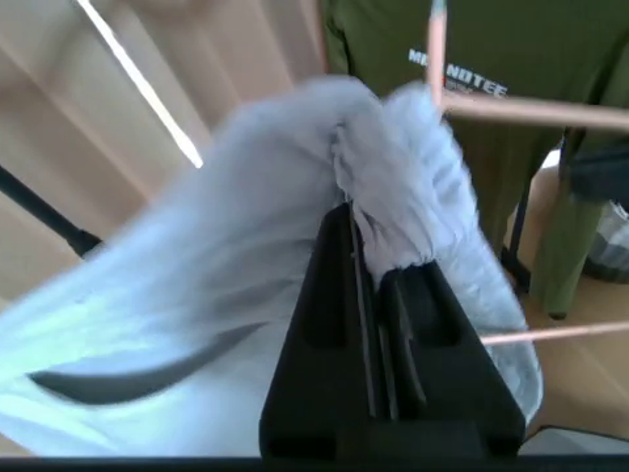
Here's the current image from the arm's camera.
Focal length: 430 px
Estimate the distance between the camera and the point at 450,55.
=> Measured from the camera, the point at 450,55 is 54.0cm away.
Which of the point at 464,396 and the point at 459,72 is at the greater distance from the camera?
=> From the camera's viewpoint, the farther of the point at 464,396 and the point at 459,72 is the point at 459,72.
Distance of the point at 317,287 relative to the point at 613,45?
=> The 3D distance between the point at 613,45 and the point at 317,287 comes to 45.7cm.
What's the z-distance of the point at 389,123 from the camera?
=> The camera's distance to the point at 389,123 comes out to 12.2cm.
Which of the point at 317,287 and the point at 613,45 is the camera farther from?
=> Between the point at 317,287 and the point at 613,45, the one lying at greater depth is the point at 613,45.
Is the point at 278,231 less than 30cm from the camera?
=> Yep
